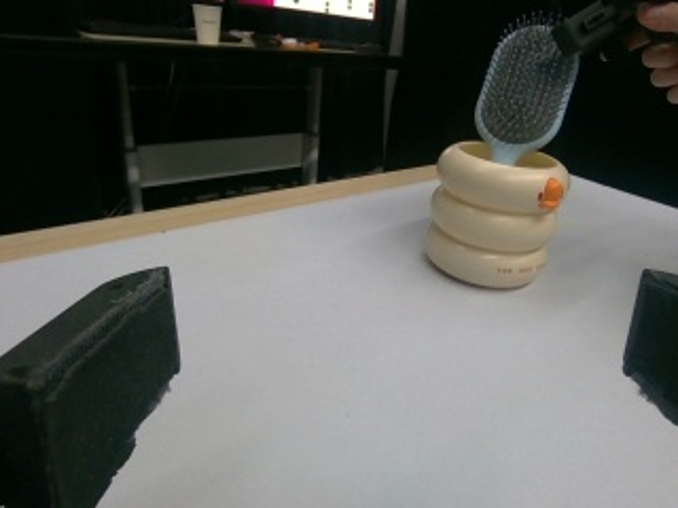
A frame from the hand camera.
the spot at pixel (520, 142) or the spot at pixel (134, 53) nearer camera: The spot at pixel (520, 142)
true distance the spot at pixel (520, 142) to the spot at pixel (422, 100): 131.1cm
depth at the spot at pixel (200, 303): 31.5cm
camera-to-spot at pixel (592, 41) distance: 33.7cm
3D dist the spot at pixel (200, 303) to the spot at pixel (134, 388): 24.9cm
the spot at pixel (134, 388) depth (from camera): 7.3cm
